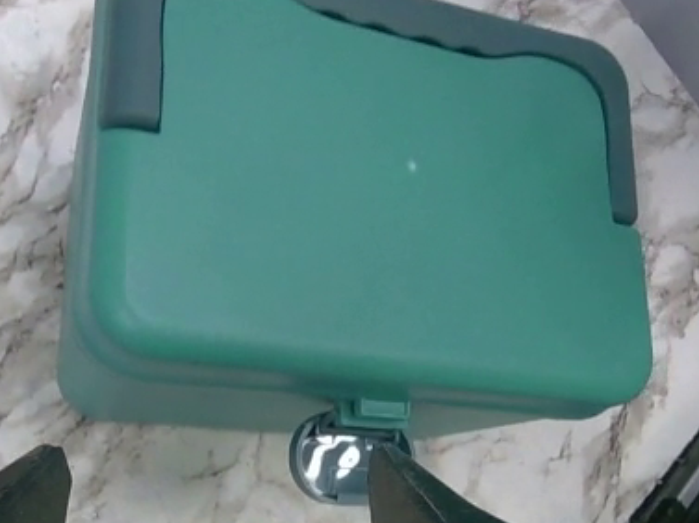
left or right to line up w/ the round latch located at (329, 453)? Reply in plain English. To line up with the round latch located at (329, 453), the gripper must shift right.
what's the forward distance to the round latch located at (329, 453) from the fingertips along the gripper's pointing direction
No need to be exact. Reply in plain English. To be level with the round latch located at (329, 453), the gripper must still advance 6 cm.
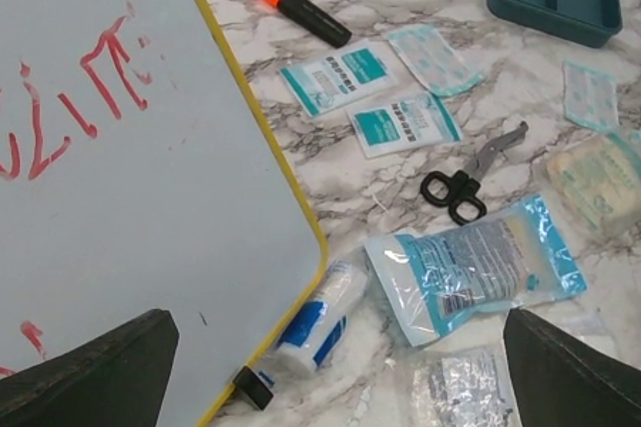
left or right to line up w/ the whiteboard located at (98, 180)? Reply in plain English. To line up with the whiteboard, the gripper must shift left.
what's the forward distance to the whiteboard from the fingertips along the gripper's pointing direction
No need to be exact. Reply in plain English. To be level with the whiteboard, the gripper must still advance 11 cm.
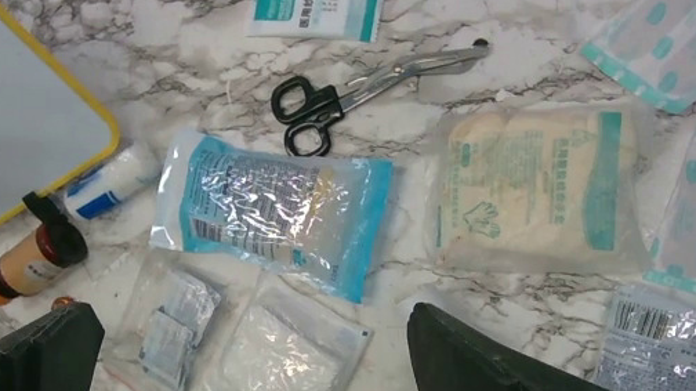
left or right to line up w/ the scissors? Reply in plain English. To line up with the scissors, the gripper must shift right.
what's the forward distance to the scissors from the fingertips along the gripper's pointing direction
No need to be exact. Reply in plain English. To be level with the scissors, the gripper must still advance 23 cm.
